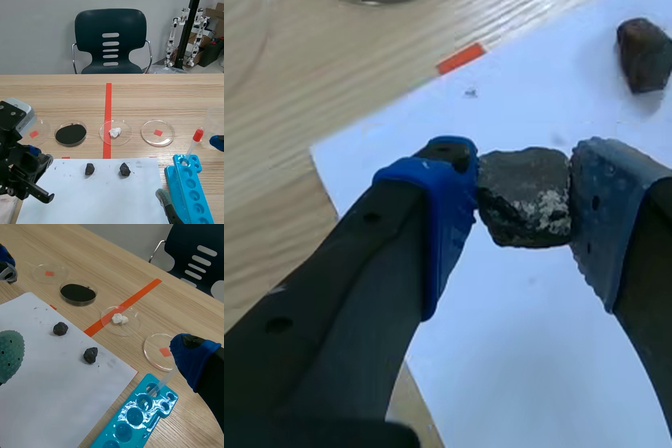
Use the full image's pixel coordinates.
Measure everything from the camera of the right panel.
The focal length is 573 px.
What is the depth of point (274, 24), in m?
0.242
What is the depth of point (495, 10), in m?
0.235
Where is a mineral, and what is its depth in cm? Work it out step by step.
Pixel: (527, 205)
Edges: (522, 150), (525, 247)
Size in the image = √((525 - 522)² + (247 - 150)²) = 97 px
Actual size ≈ 2.4 cm
Depth = focal length · actual size / size in the image = 573 · 2.4 / 97 = 14.2 cm
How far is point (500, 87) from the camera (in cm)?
22.8
